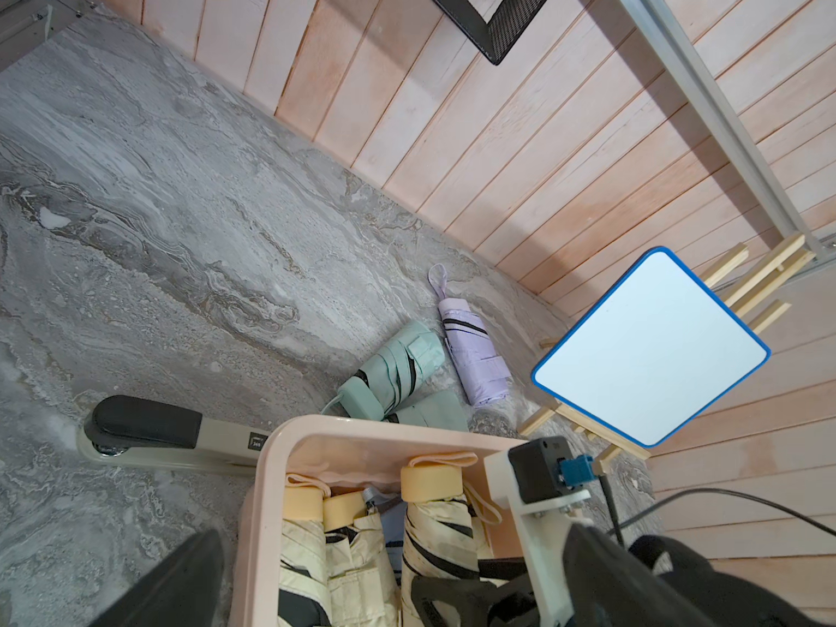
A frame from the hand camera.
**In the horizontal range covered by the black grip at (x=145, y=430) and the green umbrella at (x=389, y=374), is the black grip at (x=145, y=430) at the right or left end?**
left

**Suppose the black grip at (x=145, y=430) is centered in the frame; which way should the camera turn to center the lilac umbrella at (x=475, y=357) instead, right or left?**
right

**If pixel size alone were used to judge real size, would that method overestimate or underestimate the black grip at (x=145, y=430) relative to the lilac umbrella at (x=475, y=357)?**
overestimate

